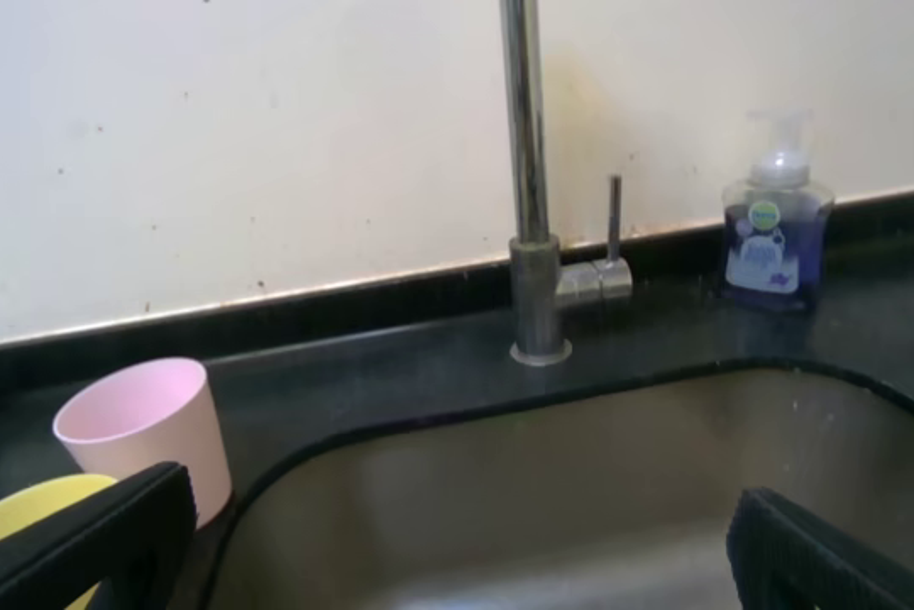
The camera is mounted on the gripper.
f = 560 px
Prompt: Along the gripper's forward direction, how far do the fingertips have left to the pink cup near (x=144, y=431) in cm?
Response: 14.3 cm

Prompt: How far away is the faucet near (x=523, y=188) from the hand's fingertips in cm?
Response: 32.4 cm

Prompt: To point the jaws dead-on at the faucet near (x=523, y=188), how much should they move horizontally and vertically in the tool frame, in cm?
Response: Right: 3.9 cm / down: 3.8 cm

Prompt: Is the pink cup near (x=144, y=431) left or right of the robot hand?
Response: Left

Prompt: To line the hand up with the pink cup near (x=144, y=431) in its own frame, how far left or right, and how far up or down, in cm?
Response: Left: 16.5 cm / down: 11.4 cm

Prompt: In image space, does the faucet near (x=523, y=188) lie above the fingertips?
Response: Yes

